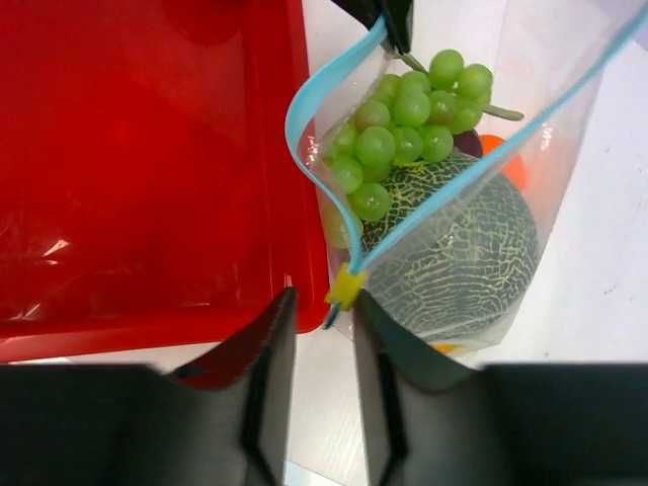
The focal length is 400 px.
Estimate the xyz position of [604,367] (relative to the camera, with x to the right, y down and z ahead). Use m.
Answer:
(0.025, 0.011, 0.035)

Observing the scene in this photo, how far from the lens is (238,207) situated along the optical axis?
0.321 metres

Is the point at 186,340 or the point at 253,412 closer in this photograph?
the point at 253,412

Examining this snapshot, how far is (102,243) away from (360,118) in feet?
0.674

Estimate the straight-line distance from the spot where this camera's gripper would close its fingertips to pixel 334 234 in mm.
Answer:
100

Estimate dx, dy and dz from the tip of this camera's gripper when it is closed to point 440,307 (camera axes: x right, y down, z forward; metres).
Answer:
(0.059, 0.011, 0.053)

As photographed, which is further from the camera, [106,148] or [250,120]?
[250,120]

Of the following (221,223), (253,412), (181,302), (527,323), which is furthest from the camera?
(527,323)

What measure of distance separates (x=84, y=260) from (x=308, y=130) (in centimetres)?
20.1

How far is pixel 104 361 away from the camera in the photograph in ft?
0.891

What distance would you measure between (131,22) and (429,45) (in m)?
0.304

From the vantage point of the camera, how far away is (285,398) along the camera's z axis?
109mm

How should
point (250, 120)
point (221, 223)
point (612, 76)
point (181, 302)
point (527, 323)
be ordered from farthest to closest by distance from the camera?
1. point (612, 76)
2. point (527, 323)
3. point (250, 120)
4. point (221, 223)
5. point (181, 302)

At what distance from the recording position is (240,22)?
1.179ft

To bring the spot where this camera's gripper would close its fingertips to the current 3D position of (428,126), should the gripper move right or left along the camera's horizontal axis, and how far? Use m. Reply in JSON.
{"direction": "right", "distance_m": 0.055}

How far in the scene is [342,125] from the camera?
195mm

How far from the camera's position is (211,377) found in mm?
71

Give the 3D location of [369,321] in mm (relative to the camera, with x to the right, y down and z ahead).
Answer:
(11, 21, 110)

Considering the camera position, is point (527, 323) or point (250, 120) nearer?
point (250, 120)

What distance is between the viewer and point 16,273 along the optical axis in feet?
0.846

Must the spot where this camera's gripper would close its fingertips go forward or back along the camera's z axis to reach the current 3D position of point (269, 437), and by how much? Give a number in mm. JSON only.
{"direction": "back", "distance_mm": 68}

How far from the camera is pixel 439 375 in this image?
2.87 inches

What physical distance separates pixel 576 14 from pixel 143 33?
57.3 centimetres

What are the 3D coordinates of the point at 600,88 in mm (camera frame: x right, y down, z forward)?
(375, -218, 538)

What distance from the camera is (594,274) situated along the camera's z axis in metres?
0.456

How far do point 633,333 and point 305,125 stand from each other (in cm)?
49.4

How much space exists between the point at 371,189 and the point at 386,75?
0.228 feet
